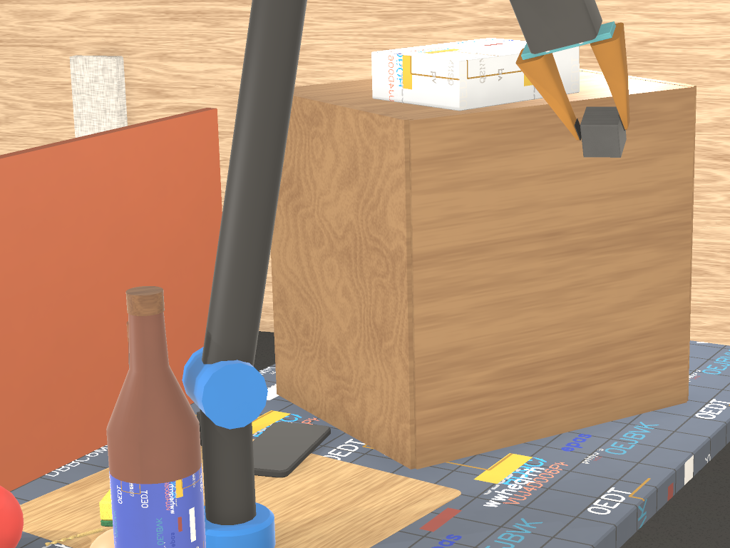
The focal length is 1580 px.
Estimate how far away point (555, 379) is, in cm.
177.7
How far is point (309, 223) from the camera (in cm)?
182.0
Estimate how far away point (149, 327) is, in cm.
126.9
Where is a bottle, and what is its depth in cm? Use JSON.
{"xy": [154, 442], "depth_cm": 126.8}
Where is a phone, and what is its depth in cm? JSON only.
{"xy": [286, 447], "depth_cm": 175.2}
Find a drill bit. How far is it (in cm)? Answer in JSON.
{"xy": [77, 536], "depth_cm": 154.5}
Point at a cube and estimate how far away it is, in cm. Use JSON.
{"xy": [602, 133], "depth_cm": 153.9}
